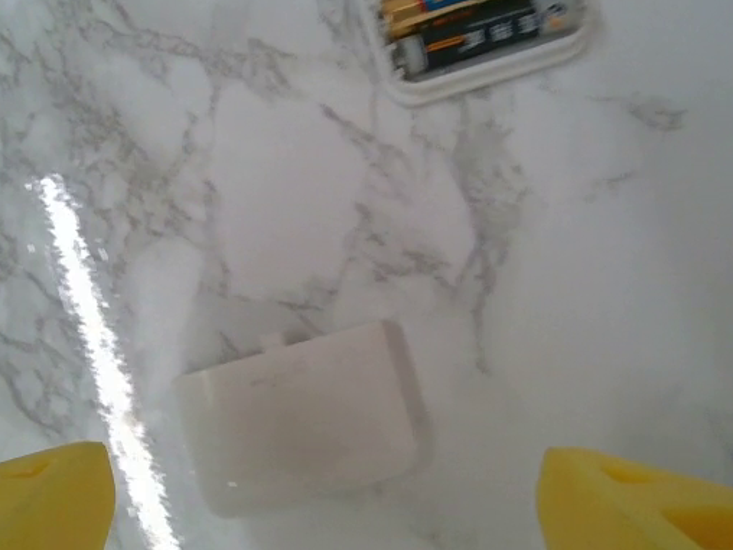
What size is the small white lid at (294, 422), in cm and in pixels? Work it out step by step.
Physical size ≈ 6.0 cm
Edge pixels: (190, 447), (420, 393)
Size in the image = sqrt((420 - 190)^2 + (447 - 393)^2) = 236 px
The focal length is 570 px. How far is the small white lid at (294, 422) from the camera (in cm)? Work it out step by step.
Depth = focal length * physical size / size in the image = 570 * 6.0 / 236 = 14.5 cm
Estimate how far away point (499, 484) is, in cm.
13.7
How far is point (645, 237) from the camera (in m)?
0.140
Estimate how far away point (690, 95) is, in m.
0.143
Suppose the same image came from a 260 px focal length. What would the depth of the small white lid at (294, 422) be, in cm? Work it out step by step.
Depth = focal length * physical size / size in the image = 260 * 6.0 / 236 = 6.6 cm
